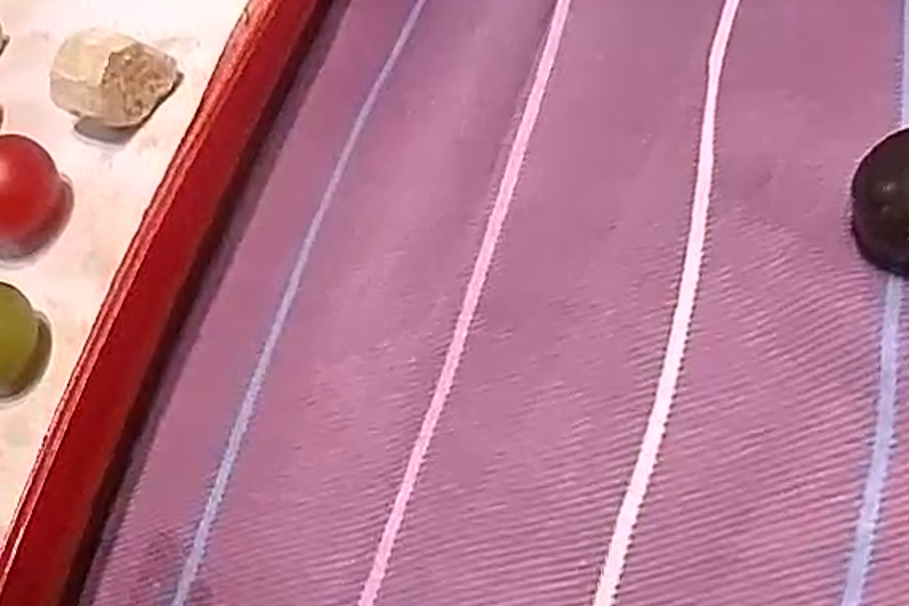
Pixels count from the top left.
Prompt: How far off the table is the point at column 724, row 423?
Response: Relative to the table, the height of the point at column 724, row 423 is 0.0 cm.

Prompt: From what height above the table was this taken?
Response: The camera is 16.7 cm above the table.

